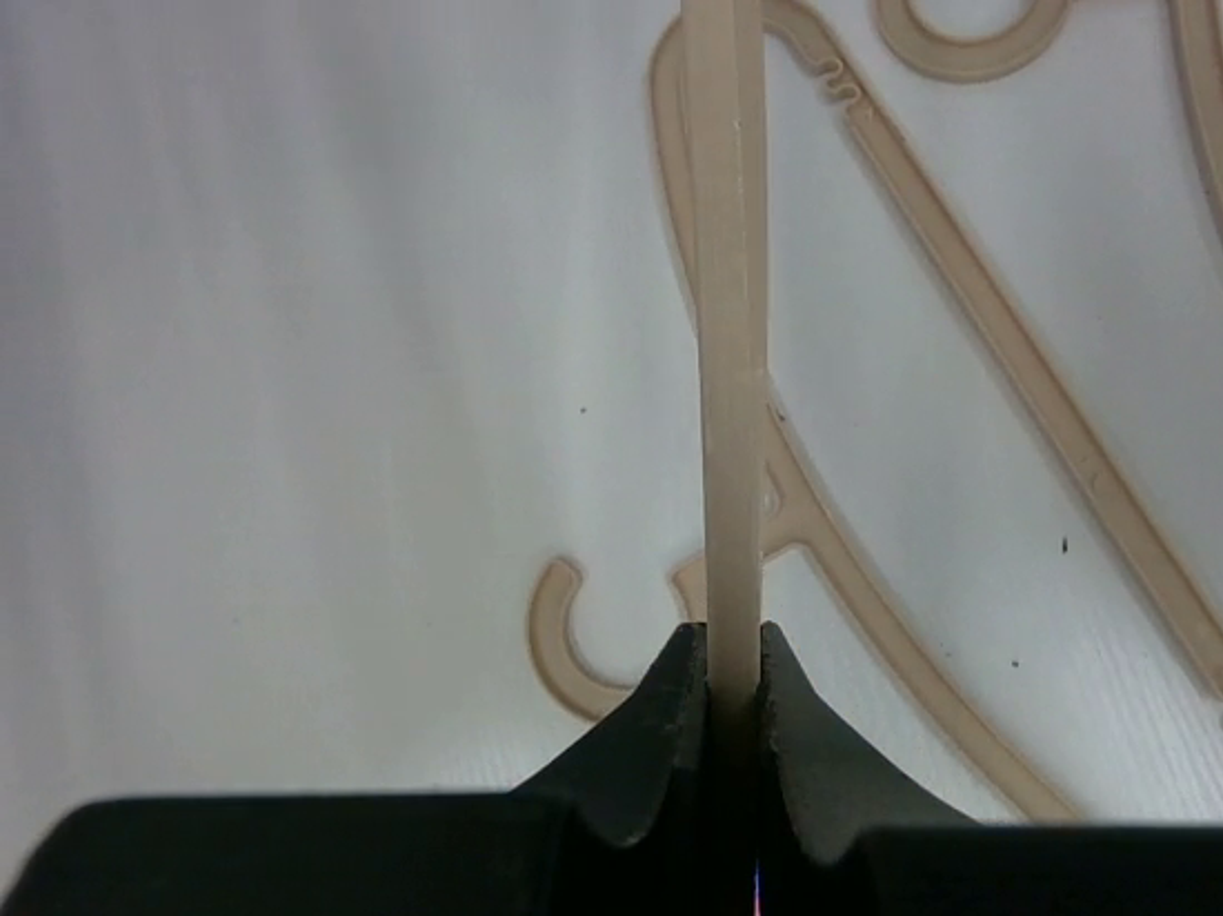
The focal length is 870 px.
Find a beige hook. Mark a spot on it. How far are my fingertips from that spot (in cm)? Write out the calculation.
Where the fingertips would meet: pixel (728, 647), depth ≈ 14.9 cm
Beige hook: pixel (941, 56), depth ≈ 34.9 cm
Ahead = object depth − fingertip depth = 34.9 − 14.9 = 20.0 cm
Right of the fingertips ≈ 8.8 cm
Down from the fingertips ≈ -21.3 cm
Straight-line distance = √(ahead² + right² + down²) = √(20.0² + 8.8² + (-21.3)²) = 30.5 cm
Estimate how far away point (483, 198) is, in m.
0.37
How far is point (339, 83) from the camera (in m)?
0.39
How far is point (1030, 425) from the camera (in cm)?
32.7
